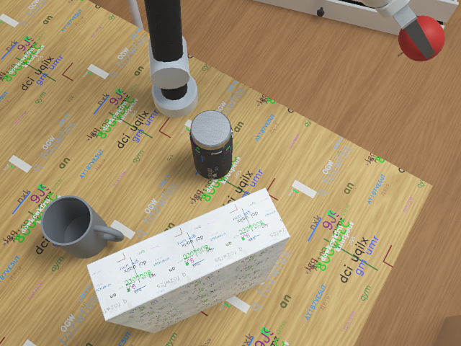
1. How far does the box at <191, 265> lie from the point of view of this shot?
17.1 inches
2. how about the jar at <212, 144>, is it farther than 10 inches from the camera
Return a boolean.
true
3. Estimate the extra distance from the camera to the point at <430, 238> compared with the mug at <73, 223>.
27.1 inches
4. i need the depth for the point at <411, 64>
65.6 inches
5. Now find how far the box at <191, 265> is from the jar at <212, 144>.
10.3 inches
